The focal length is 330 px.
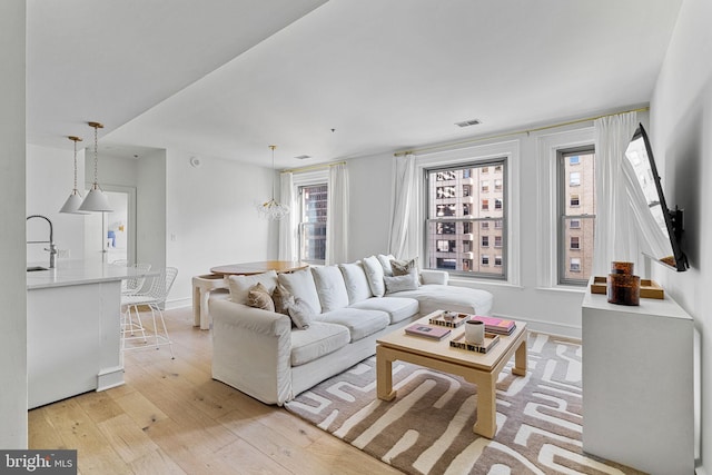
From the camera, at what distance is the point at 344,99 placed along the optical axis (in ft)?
10.9

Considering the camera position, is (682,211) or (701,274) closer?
(701,274)

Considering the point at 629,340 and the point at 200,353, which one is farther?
the point at 200,353

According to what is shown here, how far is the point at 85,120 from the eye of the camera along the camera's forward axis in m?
3.18

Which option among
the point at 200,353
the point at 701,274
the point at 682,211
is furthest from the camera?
the point at 200,353

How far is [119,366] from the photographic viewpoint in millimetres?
2773

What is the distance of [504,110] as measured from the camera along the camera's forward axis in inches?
143

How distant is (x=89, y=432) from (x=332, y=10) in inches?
118

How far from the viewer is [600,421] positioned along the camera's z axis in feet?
6.00

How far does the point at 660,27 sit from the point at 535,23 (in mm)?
849

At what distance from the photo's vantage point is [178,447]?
1955 mm

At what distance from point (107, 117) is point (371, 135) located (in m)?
2.93

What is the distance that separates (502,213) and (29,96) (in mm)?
5042

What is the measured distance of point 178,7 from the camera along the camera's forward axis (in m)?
1.59

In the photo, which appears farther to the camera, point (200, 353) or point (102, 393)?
point (200, 353)

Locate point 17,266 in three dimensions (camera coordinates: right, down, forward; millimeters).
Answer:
(-838, 72, 825)

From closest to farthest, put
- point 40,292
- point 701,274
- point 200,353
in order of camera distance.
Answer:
point 701,274, point 40,292, point 200,353

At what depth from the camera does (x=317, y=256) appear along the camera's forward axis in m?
6.84

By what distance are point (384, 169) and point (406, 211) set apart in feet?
2.91

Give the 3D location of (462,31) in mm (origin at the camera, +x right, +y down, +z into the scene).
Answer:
(700, -1356, 2195)

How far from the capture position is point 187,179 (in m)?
5.62

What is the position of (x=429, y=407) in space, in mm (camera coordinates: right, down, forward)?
(524, 1205, 2359)

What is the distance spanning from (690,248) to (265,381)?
9.10ft
